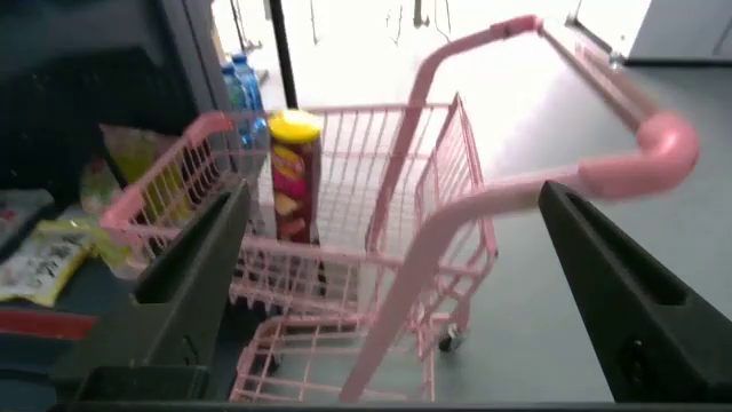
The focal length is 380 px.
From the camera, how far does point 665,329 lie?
0.224 feet

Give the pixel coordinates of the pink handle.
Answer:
(642, 143)

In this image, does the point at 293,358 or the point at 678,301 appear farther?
the point at 293,358

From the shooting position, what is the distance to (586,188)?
0.209 m

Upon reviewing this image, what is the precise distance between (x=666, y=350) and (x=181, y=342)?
9.3cm

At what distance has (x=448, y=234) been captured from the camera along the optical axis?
0.257 metres

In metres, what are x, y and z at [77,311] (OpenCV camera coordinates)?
(-0.403, 0.151, 0.520)

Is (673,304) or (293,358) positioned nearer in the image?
(673,304)

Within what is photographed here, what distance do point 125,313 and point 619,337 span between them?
0.343 ft

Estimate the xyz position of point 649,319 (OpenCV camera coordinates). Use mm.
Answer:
(55, 22, 71)

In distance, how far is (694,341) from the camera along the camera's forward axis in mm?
66

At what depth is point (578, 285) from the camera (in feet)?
0.324

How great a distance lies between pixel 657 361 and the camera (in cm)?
6.9

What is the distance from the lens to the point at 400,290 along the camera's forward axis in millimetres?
306

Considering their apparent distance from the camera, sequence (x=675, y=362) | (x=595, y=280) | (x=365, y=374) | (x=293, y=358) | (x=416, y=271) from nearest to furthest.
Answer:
1. (x=675, y=362)
2. (x=595, y=280)
3. (x=416, y=271)
4. (x=365, y=374)
5. (x=293, y=358)

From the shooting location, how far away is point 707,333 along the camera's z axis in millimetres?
68
